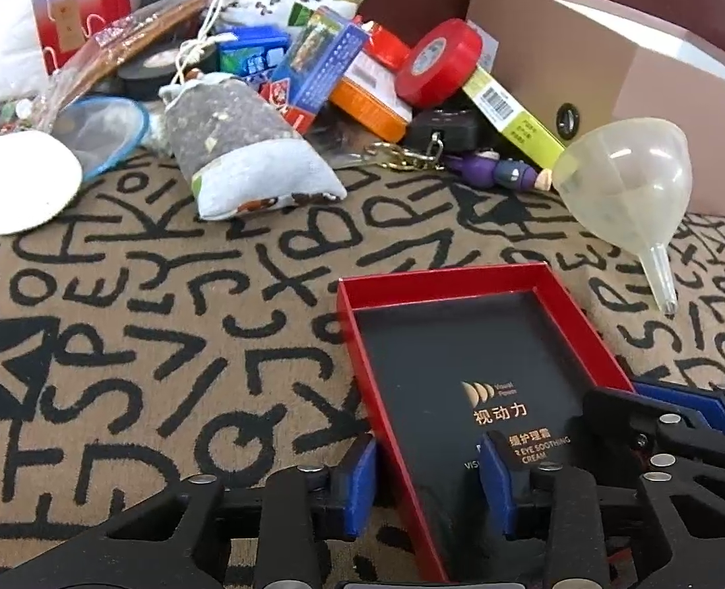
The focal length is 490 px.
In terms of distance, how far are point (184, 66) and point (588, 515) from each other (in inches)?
13.63

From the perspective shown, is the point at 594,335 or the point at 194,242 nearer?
the point at 594,335

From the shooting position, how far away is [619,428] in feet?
0.49

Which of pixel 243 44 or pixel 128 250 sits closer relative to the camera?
pixel 128 250

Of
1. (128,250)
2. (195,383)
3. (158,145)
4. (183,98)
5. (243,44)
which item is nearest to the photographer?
(195,383)

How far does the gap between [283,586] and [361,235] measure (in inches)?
8.25

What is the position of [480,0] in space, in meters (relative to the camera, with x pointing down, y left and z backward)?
(-0.291, -0.104, -0.412)

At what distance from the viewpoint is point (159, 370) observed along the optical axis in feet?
0.60

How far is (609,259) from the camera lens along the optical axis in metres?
0.26

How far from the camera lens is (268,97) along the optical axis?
0.32m

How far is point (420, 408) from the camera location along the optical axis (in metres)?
0.17

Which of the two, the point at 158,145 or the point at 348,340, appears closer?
the point at 348,340

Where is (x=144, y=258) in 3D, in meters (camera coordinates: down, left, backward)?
(-0.019, 0.109, -0.228)

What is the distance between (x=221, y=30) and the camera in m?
0.36

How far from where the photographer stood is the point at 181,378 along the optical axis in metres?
0.18

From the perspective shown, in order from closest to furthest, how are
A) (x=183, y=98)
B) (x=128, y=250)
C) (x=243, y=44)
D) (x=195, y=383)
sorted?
1. (x=195, y=383)
2. (x=128, y=250)
3. (x=183, y=98)
4. (x=243, y=44)

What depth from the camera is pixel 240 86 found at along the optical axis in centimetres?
27.0

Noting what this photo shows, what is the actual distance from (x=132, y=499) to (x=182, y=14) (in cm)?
36.0

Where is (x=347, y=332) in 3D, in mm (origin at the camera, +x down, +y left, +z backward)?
(15, 6, -195)

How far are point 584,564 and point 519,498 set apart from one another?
0.110ft

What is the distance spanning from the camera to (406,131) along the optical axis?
0.987 feet

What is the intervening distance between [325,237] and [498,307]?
3.81 inches

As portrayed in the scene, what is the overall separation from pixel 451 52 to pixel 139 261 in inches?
9.34
